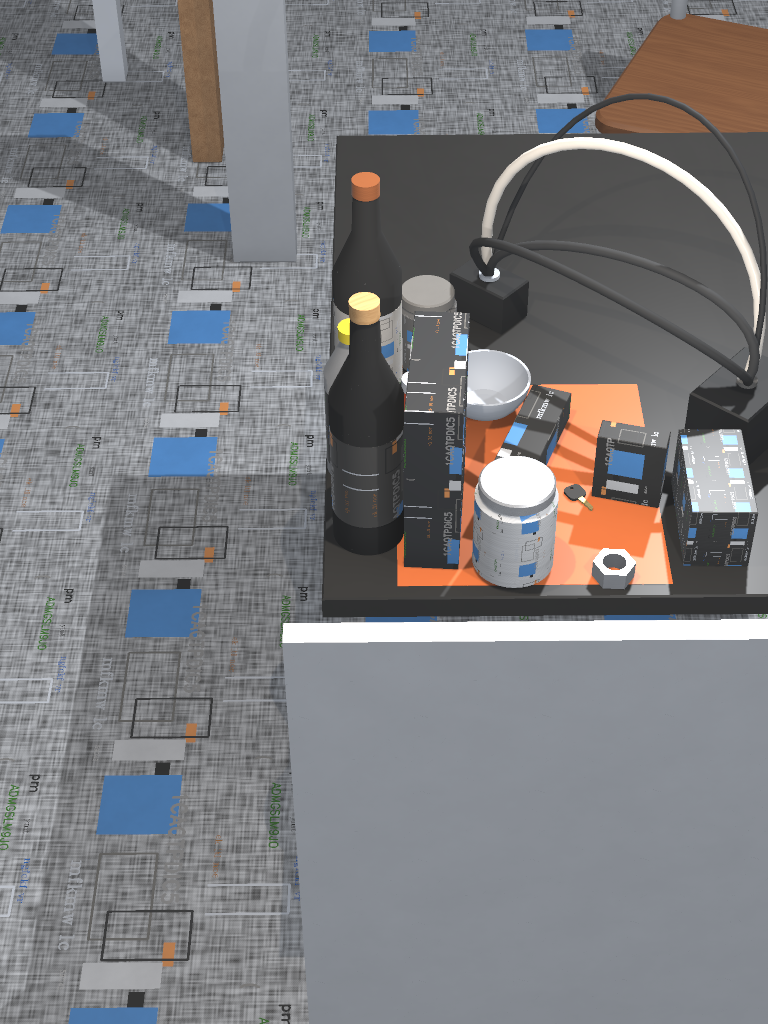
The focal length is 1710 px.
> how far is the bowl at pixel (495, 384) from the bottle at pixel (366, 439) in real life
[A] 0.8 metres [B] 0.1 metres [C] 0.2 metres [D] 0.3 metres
[D] 0.3 metres
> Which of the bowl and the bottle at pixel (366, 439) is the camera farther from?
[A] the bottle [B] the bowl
[B] the bowl
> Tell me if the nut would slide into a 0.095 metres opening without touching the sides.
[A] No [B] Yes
[B] Yes
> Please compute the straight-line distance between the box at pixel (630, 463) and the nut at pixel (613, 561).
0.1 metres
